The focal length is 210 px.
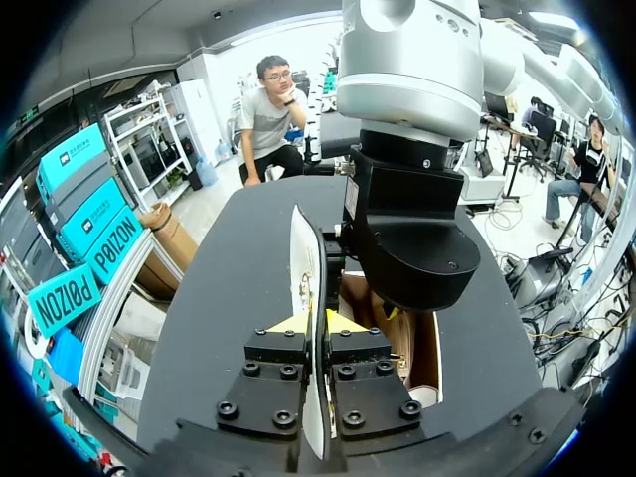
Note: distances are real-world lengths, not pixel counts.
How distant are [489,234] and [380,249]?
1.816m

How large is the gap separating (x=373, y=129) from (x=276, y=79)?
3.608ft

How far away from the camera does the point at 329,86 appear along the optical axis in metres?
3.662

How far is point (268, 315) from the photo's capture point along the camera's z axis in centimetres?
33.2

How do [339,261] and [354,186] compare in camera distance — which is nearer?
[354,186]

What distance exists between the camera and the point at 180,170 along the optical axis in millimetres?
3122

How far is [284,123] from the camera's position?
4.093 ft

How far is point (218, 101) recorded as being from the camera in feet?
12.065

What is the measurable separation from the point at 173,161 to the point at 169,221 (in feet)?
9.660

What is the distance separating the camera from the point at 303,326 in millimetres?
94

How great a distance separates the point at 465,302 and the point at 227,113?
536.8cm

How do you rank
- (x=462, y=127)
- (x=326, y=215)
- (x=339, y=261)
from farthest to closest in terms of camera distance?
1. (x=326, y=215)
2. (x=339, y=261)
3. (x=462, y=127)

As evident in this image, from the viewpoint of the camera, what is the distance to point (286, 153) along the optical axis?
1.412 m

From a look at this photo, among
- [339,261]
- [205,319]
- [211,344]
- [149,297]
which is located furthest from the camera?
[149,297]

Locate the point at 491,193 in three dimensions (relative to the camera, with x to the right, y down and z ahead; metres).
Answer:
(1.566, -0.391, 1.386)

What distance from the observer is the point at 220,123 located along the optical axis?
397.6 centimetres

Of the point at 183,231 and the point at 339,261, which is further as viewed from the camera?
the point at 183,231

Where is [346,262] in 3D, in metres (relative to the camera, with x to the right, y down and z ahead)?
(0.053, 0.048, 0.385)

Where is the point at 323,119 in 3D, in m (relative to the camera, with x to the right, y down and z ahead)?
(0.045, -0.901, 1.446)

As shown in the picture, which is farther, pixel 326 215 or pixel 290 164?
pixel 290 164

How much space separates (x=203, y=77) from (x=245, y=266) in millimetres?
5172

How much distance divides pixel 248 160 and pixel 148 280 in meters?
1.102

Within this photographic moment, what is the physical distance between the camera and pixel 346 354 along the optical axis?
7.3 centimetres
